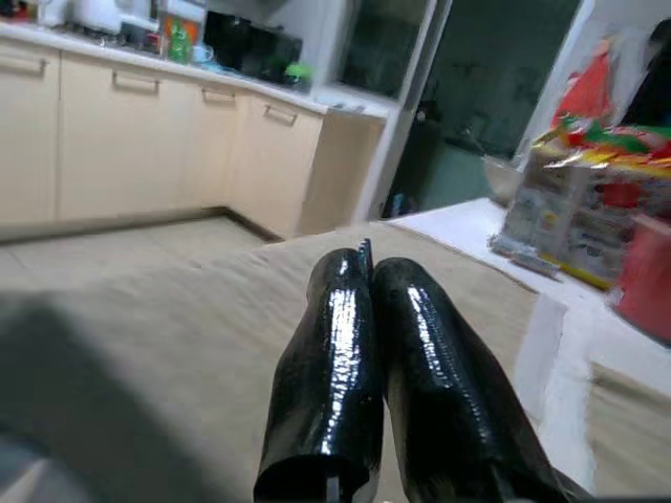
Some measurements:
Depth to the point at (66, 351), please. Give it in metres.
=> 0.173
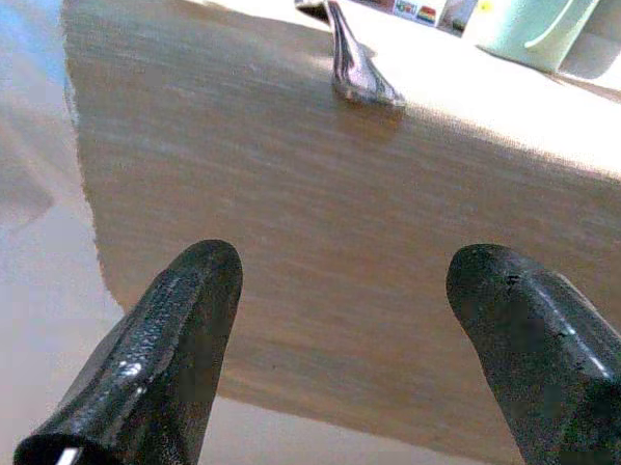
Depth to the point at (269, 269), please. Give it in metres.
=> 0.175
